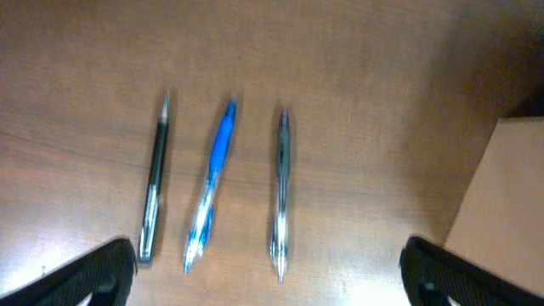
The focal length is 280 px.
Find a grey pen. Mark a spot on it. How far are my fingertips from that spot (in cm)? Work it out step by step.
Where the fingertips would meet: pixel (270, 251), depth ~ 9.5 cm
Grey pen: pixel (280, 230), depth ~ 23.0 cm
Ahead = object depth - fingertip depth = 23.0 - 9.5 = 13.5 cm
Right of the fingertips ~ 0.8 cm
Down from the fingertips ~ 3.0 cm
Total distance = sqrt(ahead**2 + right**2 + down**2) = sqrt(13.5**2 + 0.8**2 + 3.0**2) = 13.9 cm
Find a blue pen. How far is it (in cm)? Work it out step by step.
Position in the image: (202, 219)
Opposite edges: (188, 271), (236, 104)
Apparent size = sqrt((236 - 188)**2 + (271 - 104)**2) = 174 px
Real size ~ 14.4 cm
Distance from the camera = focal length * real size / apparent size = 280 * 14.4 / 174 = 23.2 cm
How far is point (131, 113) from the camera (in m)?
0.217
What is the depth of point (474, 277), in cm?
6.4
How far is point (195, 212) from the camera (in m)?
0.227
